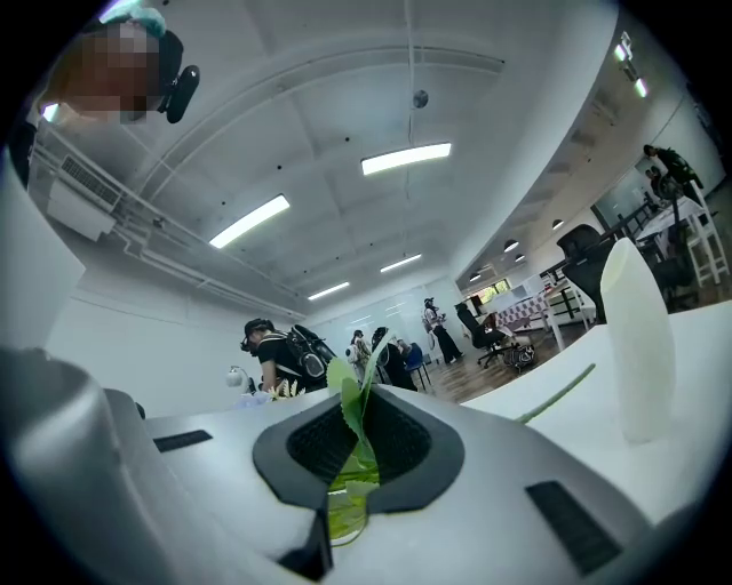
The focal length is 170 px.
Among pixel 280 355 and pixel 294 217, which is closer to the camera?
pixel 280 355

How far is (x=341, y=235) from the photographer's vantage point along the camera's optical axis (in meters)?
3.972

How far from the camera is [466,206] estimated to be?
3.483 meters

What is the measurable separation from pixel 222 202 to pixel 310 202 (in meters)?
1.490

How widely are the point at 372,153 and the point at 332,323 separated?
4.844 m

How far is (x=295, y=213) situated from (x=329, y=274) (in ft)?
8.883

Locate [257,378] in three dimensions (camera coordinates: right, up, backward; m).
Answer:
(-2.342, -1.799, -3.166)

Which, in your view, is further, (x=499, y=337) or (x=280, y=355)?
(x=499, y=337)

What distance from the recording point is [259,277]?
406.1cm

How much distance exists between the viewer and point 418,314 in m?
5.348

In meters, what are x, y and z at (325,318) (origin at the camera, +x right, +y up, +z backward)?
(-1.390, -0.766, -5.767)

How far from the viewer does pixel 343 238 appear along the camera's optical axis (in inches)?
160.96

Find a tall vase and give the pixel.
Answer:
(635, 343)

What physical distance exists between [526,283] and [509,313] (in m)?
0.479

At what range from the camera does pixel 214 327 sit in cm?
262.6

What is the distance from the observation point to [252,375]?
3.058 metres

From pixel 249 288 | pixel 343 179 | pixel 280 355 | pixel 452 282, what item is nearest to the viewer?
pixel 280 355

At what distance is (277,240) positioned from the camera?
3336 mm

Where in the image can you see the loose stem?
(556, 394)
